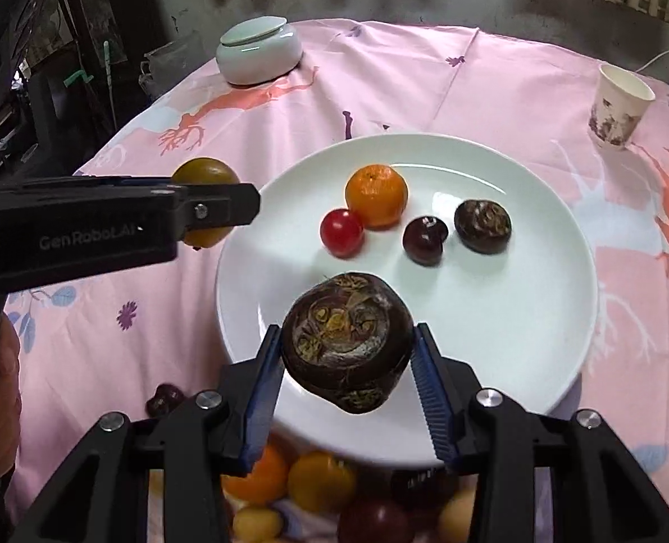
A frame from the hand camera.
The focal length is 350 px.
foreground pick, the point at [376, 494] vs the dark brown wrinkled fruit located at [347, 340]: The dark brown wrinkled fruit located at [347, 340]
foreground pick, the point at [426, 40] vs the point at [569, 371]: The point at [569, 371]
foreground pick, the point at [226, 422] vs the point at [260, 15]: The point at [226, 422]
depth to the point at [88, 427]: 20.6 cm
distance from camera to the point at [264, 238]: 26.0 cm
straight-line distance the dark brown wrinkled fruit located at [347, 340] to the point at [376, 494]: 10.5 cm
